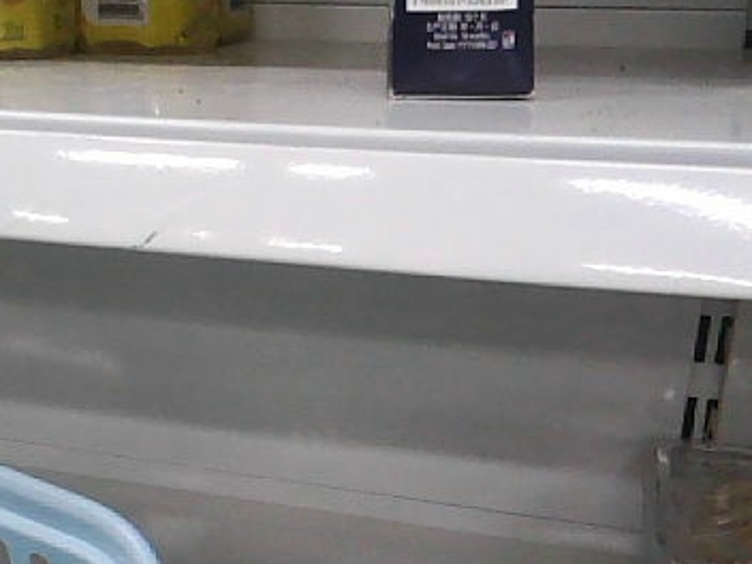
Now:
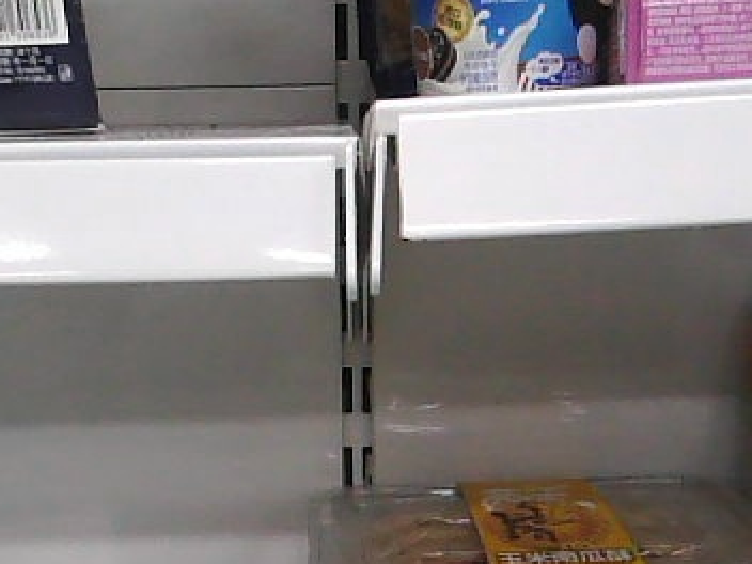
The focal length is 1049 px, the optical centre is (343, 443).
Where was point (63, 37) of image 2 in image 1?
[512, 2]
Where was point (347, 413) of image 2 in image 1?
[698, 362]
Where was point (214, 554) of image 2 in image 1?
[536, 484]
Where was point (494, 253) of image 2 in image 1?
out of view
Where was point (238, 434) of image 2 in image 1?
[579, 371]
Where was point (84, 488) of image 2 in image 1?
[420, 402]
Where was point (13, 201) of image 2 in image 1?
[456, 184]
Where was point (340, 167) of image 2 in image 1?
out of view
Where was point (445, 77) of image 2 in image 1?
out of view
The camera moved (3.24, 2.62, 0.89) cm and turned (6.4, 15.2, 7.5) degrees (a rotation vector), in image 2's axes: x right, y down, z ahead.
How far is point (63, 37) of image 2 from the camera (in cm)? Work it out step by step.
Same point in image 1: (512, 2)
Lens distortion: small
With the camera's turn undone = (512, 2) rotated by (-6.4, -15.2, -7.5) degrees = (182, 135)
Disparity in x = 182 − 63 = 119 px
Pixels from centre = 182 − 343 = -161 px
Depth = (focal length × move right − pixels from centre × move ahead) / disparity = (1049 × 3.24 − (-161) × 0.89) / 119 = (3398.76 − (-143.29)) / 119 = 3542.05 / 119 = 29.8 cm
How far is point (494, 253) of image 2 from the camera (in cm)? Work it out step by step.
Same point in image 1: out of view, so can't triangulate
Estimated depth ≈ 59.3 cm
